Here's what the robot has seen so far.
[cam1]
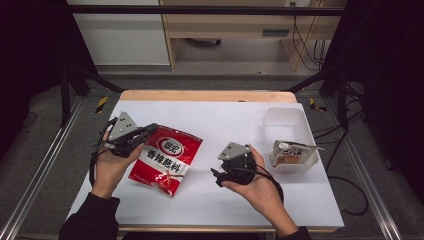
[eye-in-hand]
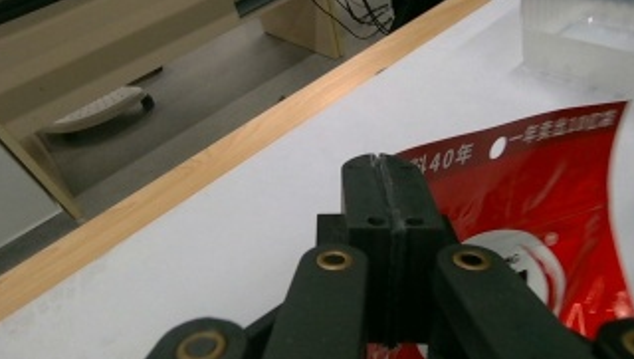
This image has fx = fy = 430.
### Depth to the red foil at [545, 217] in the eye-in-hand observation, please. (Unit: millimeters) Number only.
175

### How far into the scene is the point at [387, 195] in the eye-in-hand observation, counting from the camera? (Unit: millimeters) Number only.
95

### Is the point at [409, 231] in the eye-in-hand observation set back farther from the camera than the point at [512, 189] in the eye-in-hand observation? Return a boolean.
False

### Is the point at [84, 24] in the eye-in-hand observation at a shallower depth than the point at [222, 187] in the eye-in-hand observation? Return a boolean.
False

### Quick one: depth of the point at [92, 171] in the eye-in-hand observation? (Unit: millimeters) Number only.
1585

